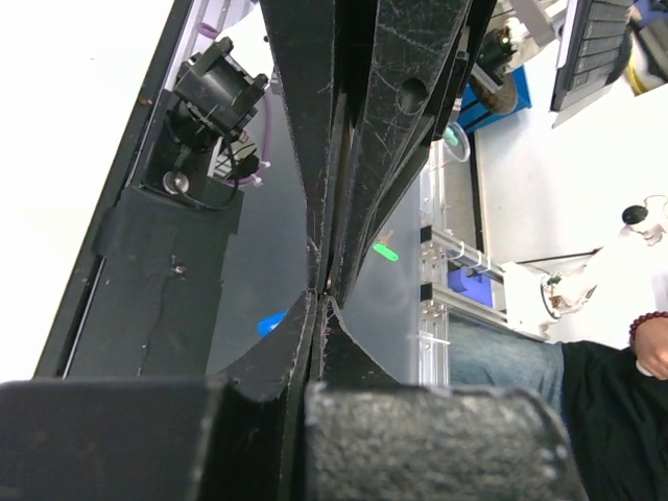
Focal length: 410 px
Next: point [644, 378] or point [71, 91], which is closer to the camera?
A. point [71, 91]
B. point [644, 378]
A.
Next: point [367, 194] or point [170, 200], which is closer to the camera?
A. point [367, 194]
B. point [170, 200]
A.
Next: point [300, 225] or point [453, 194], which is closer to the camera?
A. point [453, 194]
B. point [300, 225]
B.
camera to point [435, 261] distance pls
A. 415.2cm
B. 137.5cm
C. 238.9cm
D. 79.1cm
D.
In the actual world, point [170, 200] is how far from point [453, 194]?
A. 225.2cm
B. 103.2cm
A.
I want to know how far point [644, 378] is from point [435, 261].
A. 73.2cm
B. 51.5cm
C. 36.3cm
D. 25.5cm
B.
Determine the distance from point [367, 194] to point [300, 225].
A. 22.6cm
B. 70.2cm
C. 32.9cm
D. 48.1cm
D.
